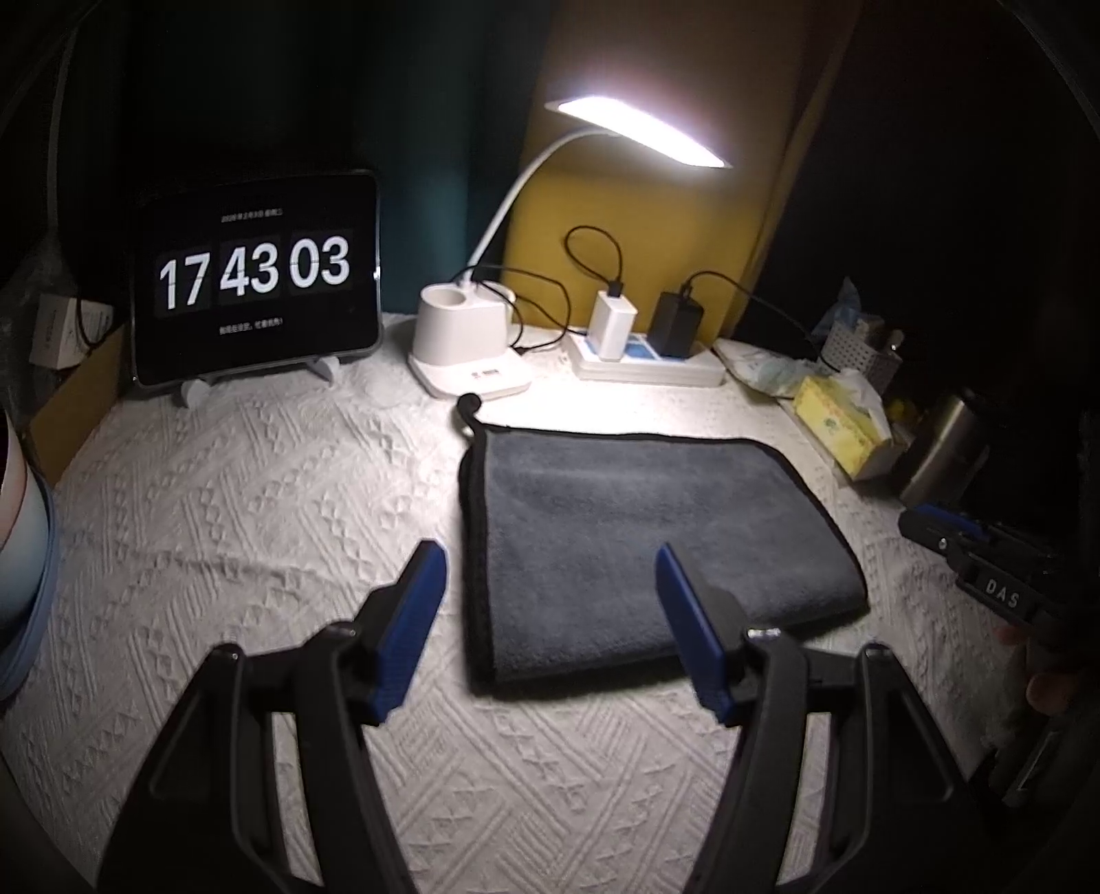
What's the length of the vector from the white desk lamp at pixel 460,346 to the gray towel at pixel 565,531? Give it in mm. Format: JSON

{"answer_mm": 200}

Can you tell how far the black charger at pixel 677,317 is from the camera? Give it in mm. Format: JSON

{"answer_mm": 425}

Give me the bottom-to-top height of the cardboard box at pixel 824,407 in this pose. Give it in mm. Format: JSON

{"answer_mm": 77}

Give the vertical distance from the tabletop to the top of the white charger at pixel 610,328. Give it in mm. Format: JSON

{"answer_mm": 79}

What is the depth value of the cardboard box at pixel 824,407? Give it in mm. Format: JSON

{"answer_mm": 392}

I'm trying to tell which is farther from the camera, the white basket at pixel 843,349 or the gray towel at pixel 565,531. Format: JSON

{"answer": "white basket"}

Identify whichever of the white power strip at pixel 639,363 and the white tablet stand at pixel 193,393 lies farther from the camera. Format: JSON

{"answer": "white power strip"}

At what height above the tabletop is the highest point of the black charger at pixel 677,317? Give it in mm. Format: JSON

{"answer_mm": 92}

